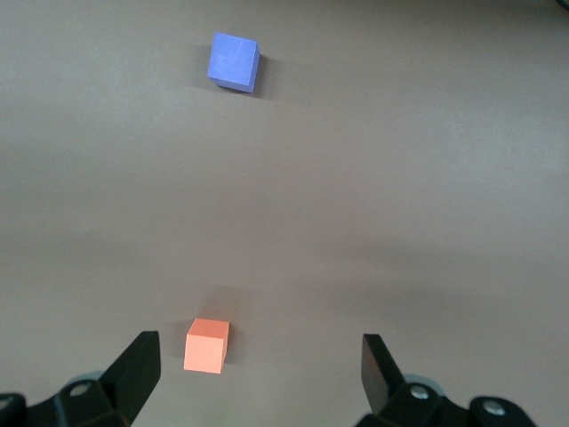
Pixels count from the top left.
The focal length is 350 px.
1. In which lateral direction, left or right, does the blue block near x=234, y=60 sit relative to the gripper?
For the blue block near x=234, y=60, it's left.
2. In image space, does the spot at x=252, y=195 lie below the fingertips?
No.
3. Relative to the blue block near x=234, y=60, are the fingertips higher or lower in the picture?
The fingertips are lower in the picture.
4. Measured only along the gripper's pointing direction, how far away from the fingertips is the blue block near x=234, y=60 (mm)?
343 millimetres more.
